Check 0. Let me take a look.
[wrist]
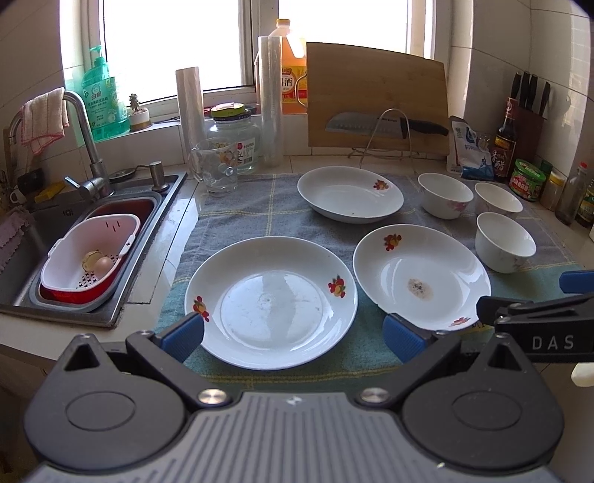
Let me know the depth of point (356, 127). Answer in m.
0.547 m
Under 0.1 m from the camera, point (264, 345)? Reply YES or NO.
NO
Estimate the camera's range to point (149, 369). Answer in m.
0.073 m
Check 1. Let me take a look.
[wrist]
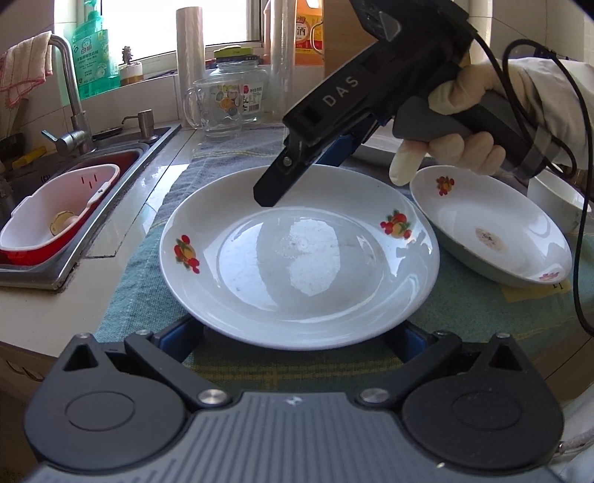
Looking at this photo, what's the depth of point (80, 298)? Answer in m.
0.160 m
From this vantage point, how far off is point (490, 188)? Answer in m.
0.256 m
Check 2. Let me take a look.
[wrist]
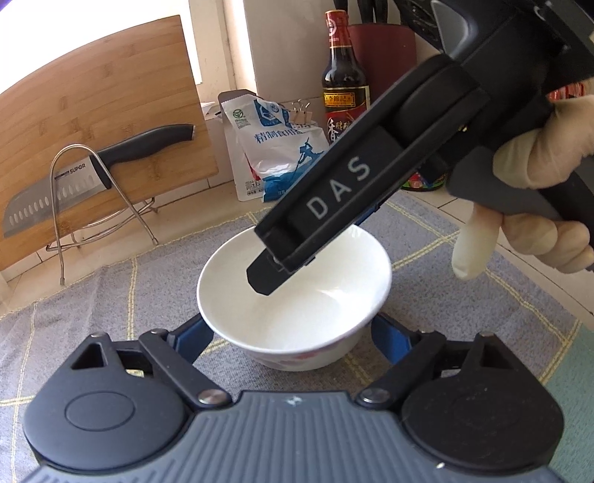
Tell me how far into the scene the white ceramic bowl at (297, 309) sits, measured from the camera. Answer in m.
0.184 m
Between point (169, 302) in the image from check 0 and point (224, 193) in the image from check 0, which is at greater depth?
point (224, 193) in the image from check 0
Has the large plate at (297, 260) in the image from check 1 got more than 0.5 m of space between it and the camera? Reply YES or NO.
NO
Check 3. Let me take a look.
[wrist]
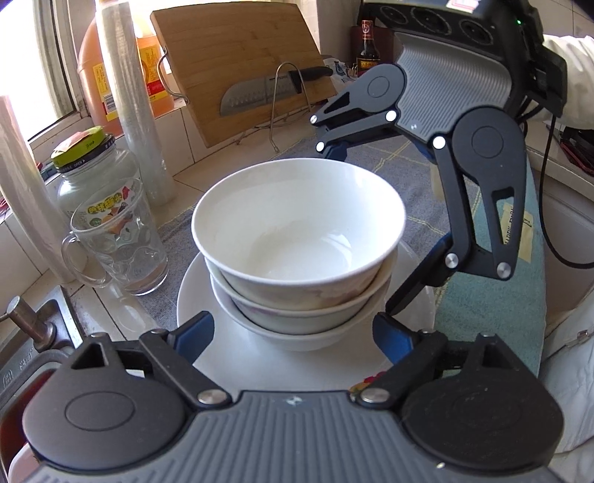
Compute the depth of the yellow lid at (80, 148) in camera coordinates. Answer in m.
0.210 m
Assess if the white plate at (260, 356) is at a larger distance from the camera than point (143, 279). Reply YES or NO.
NO
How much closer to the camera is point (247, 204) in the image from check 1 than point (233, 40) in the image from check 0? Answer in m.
0.369 m
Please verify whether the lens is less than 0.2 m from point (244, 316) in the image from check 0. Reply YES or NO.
NO
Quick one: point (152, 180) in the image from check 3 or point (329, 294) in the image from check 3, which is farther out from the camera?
point (152, 180) in the image from check 3
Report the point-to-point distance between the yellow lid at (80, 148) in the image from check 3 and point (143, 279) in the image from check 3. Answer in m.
0.156 m
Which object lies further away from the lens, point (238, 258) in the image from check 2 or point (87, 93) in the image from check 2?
point (87, 93) in the image from check 2
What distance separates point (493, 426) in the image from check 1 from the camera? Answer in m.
0.039 m
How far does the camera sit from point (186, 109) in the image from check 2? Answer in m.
0.287 m
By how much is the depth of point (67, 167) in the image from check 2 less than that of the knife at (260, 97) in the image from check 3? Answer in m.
0.171 m
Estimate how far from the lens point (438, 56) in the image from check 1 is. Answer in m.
0.120 m
